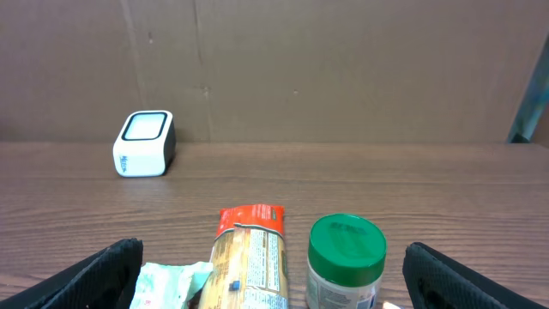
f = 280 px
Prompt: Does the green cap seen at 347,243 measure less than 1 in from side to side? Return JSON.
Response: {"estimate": false}

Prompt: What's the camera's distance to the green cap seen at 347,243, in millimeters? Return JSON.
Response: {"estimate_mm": 235}

